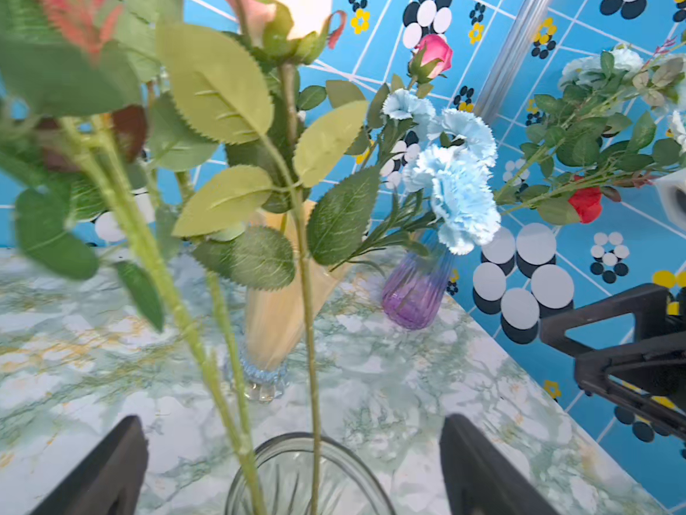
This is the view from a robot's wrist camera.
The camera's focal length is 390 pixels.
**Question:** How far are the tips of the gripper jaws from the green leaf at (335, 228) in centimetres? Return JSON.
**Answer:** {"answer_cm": 12.0}

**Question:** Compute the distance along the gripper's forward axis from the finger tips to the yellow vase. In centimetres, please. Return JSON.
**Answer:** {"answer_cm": 28.9}

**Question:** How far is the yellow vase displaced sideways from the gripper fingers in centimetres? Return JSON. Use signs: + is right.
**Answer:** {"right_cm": -1.4}

